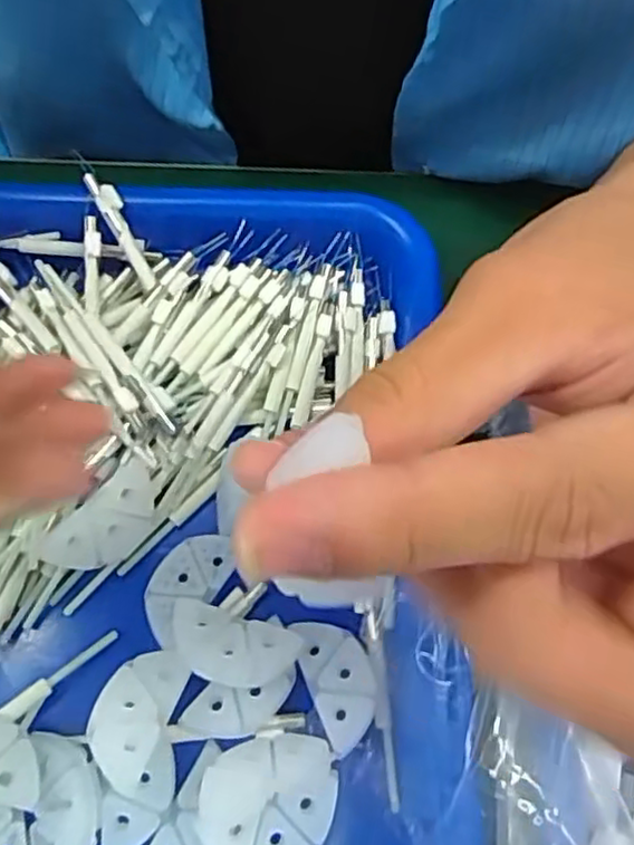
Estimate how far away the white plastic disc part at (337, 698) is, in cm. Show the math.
Edge pixels: (300, 622), (349, 753)
True span ≈ 4.2 cm
Span in pixels = sqrt((349 - 300)^2 + (753 - 622)^2) = 140 px
Focal length ≈ 730 px
Distance = focal length * true span / span in pixels = 730 * 4.2 / 140 = 21.9 cm
